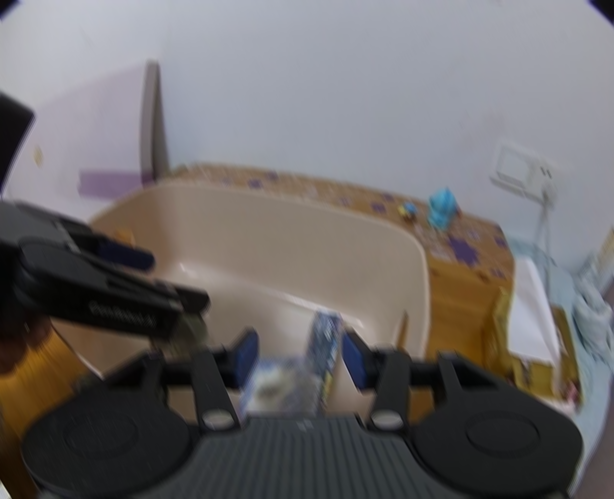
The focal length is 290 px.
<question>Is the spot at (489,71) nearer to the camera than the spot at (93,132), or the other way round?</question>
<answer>spot at (489,71)</answer>
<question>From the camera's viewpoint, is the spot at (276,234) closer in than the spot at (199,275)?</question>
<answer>yes</answer>
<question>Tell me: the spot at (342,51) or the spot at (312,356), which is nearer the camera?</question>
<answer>spot at (312,356)</answer>
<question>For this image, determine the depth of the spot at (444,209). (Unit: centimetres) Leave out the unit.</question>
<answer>44.1</answer>
